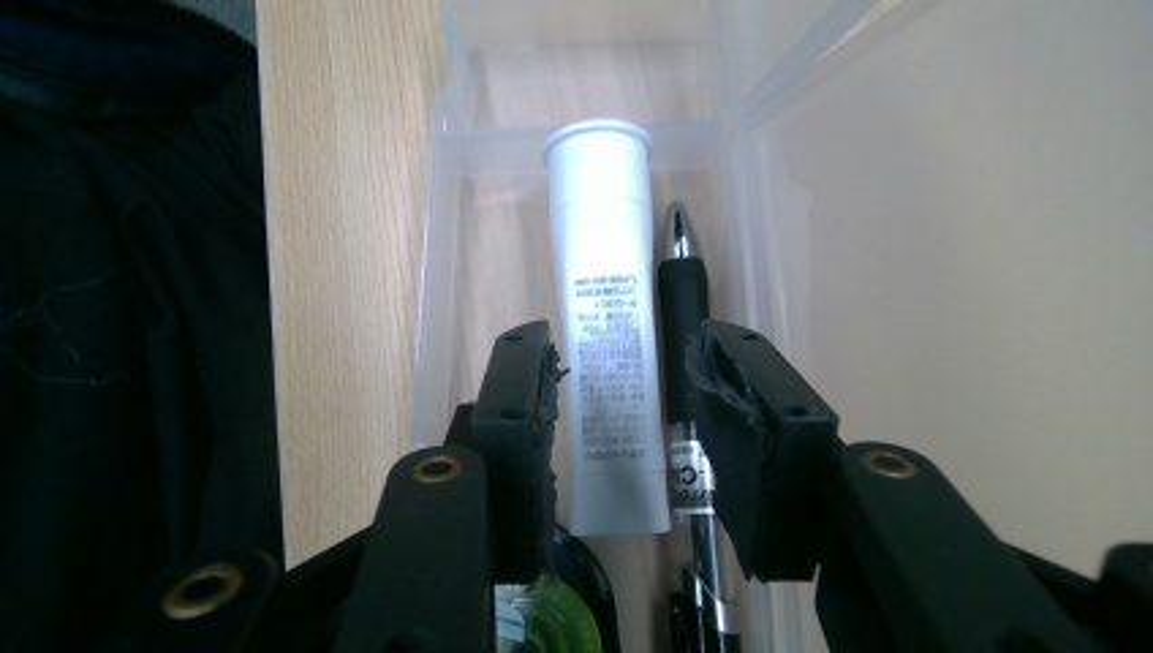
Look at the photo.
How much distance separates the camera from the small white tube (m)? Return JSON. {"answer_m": 0.132}
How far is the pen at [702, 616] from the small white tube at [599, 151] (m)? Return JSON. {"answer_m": 0.103}
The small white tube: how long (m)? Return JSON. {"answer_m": 0.088}
